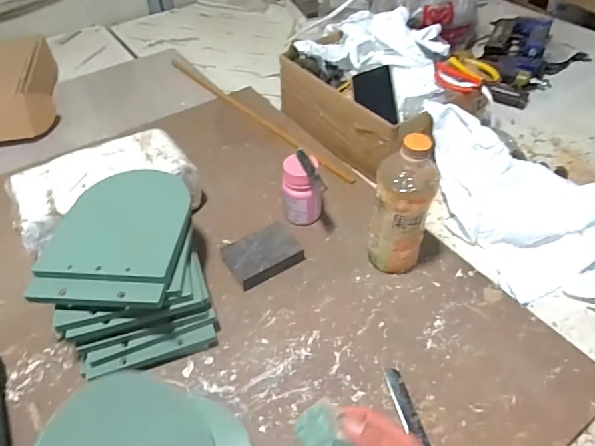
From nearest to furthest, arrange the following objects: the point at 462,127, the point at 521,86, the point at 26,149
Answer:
the point at 462,127 < the point at 26,149 < the point at 521,86

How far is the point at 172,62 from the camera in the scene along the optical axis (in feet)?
3.44

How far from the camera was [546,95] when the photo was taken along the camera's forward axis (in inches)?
38.20

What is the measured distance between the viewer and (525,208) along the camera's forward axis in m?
0.65

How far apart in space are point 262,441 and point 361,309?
7.87 inches

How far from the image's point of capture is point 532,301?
0.59m

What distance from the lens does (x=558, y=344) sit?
528 millimetres

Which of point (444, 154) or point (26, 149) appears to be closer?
point (444, 154)

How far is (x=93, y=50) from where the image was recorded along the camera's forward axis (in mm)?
1154

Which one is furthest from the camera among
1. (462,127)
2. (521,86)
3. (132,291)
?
(521,86)

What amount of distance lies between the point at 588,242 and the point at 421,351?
304mm

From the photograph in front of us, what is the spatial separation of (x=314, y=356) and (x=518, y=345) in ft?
0.81

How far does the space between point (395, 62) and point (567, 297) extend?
49.4 centimetres

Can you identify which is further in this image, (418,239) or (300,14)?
(300,14)

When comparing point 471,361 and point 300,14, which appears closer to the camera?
point 471,361

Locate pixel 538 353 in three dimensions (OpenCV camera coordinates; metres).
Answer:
(0.287, 0.155, 0.523)

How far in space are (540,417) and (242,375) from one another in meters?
0.33

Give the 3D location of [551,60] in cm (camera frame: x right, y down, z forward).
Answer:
(61.8, -39.5, 107.0)

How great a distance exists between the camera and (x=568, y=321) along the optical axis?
1.867ft

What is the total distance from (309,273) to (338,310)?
7.0cm

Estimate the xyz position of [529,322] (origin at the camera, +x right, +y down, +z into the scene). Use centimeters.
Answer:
(29.0, 12.5, 55.0)

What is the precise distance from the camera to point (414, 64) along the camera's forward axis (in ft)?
2.68

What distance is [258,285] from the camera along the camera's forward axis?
60.0 centimetres
